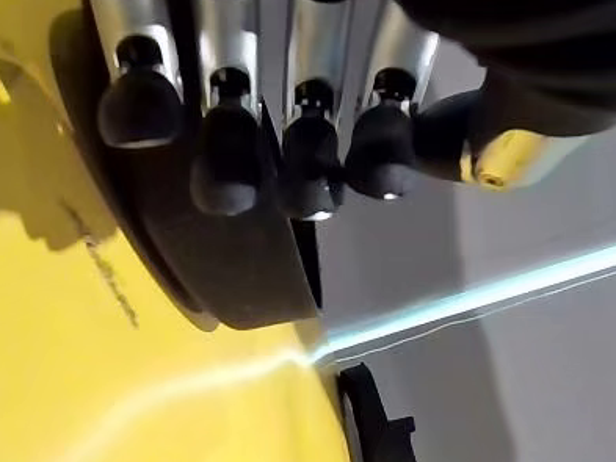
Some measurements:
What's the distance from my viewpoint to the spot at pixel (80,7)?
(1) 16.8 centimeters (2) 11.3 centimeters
1

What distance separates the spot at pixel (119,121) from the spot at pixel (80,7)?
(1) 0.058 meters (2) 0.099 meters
2

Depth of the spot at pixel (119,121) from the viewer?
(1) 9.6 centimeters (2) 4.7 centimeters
1

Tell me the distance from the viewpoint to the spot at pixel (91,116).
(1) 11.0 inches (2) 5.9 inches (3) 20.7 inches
2

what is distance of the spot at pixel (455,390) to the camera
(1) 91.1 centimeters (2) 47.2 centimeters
1

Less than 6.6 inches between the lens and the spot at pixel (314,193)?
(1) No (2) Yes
2

